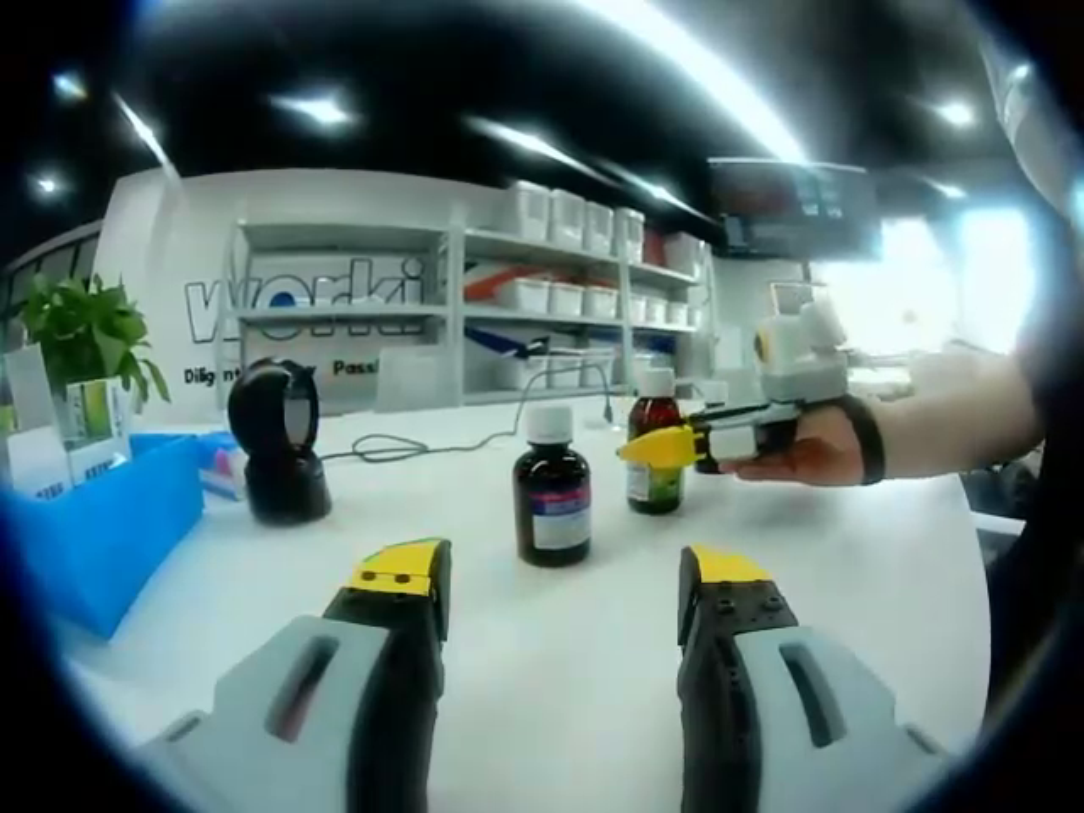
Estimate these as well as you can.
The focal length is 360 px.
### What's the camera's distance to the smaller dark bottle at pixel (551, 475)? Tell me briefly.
Depth: 8.5 inches.

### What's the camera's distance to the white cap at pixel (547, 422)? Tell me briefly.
Depth: 8.9 inches.

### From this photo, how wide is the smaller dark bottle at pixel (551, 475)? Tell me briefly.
Maybe 1.9 inches.

